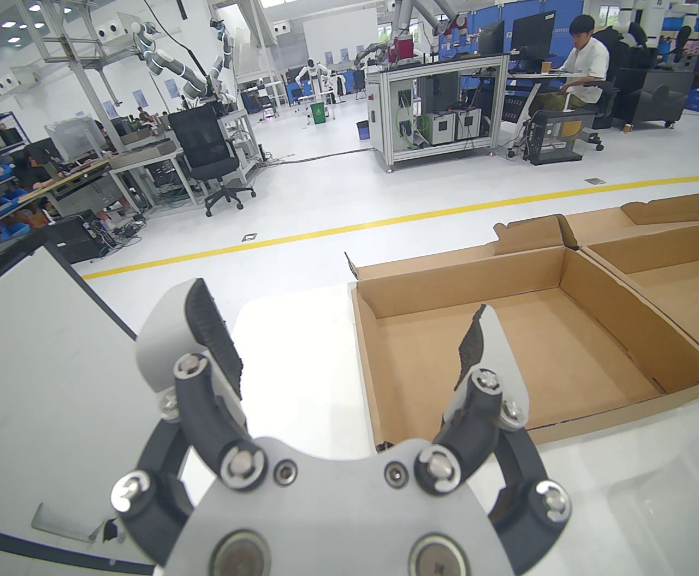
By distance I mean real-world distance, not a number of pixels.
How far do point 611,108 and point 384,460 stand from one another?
14.781 feet

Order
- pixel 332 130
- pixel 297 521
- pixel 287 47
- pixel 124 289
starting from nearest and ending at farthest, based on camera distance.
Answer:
pixel 297 521 < pixel 124 289 < pixel 332 130 < pixel 287 47

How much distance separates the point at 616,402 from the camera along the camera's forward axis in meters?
0.25

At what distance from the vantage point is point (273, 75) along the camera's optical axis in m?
5.51

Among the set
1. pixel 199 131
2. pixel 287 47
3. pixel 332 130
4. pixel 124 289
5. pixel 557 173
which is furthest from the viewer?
pixel 287 47

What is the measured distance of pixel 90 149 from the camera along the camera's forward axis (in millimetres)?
3024

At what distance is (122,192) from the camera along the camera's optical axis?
3.15 metres

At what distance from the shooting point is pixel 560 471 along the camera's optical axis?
22.1cm

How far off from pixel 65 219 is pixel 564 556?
12.789ft

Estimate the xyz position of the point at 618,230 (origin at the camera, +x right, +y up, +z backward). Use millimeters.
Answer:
(432, 95, -374)

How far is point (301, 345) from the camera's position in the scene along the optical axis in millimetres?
405

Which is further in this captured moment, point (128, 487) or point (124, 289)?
point (124, 289)

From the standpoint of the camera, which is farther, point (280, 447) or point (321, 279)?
point (321, 279)

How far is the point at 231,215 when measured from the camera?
277.9 centimetres

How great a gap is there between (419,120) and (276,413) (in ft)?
11.31

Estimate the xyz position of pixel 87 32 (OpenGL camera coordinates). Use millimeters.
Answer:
(-3142, 3218, -2740)

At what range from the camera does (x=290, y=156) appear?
4017 mm

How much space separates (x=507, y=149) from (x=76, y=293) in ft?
12.22

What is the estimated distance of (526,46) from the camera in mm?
2232

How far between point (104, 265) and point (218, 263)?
1.43 meters

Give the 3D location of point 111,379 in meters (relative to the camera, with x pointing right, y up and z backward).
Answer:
(-0.429, -0.166, -0.466)

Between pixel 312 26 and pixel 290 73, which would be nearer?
pixel 312 26

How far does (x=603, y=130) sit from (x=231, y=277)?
4.71 metres
